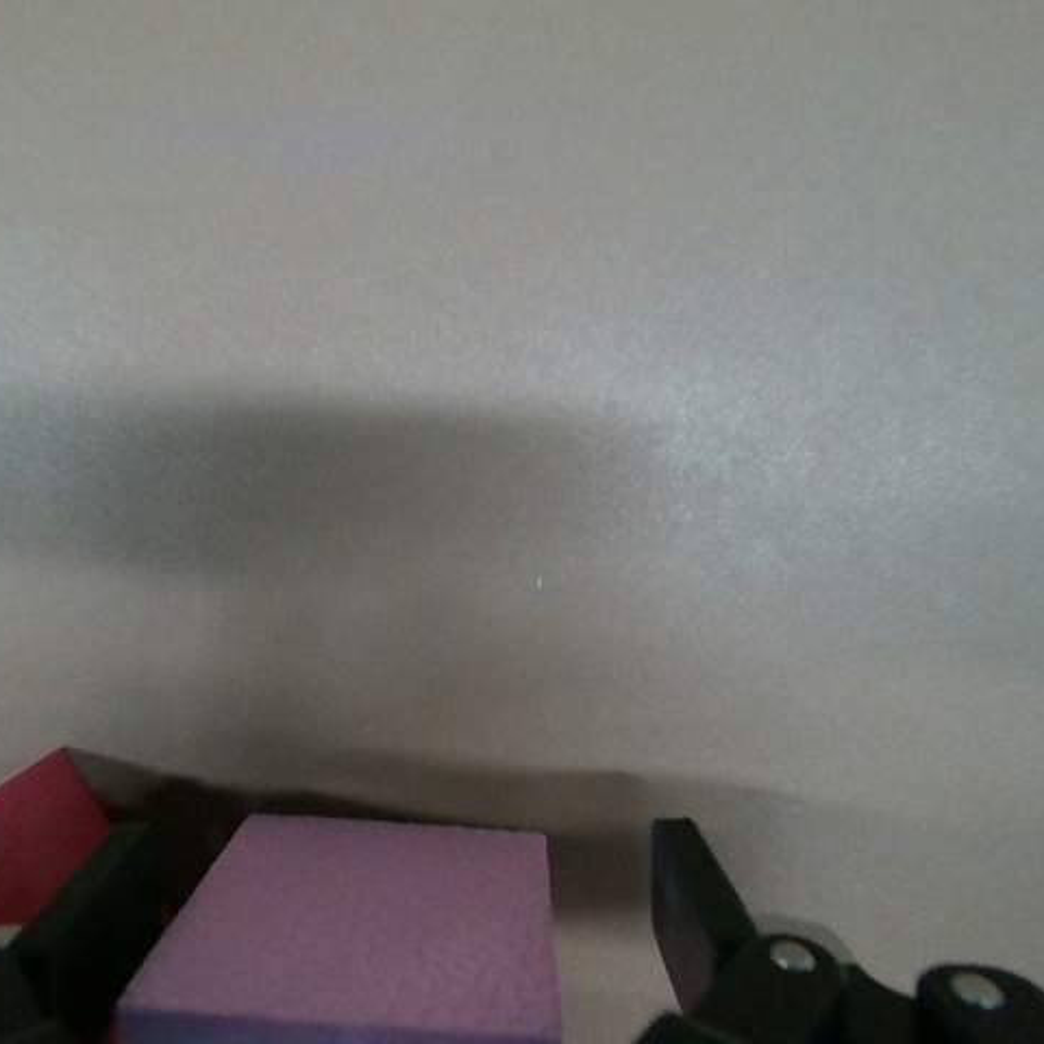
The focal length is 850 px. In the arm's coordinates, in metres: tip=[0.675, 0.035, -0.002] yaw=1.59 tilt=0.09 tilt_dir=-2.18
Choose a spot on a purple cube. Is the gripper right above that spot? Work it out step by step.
Purple cube: at (351, 947)
Going straight down, the gripper lands at: (406, 831)
Error right in the picture: about -0.003 m
Error up in the picture: about -0.002 m
Picture right, in the arm's axes = (cos(yaw), sin(yaw)) = (cos(1.59), sin(1.59)) = (-0.019, 1.000)
Picture up, in the arm's axes = (-sin(yaw), cos(yaw)) = (-1.000, -0.019)
Move = error right * picture right + error up * picture up = -0.003 * (-0.019, 1.000) + (-0.002) * (-1.000, -0.019) = (0.002, -0.003) m
Goal = tip + move = (0.675, 0.035) + (0.002, -0.003) = (0.677, 0.032) m
Distance to move = sqrt(0.002^2 + (-0.003)^2) = 0.004 m
Lined up (within 0.02 m)? 0.004 < 0.02, so yes
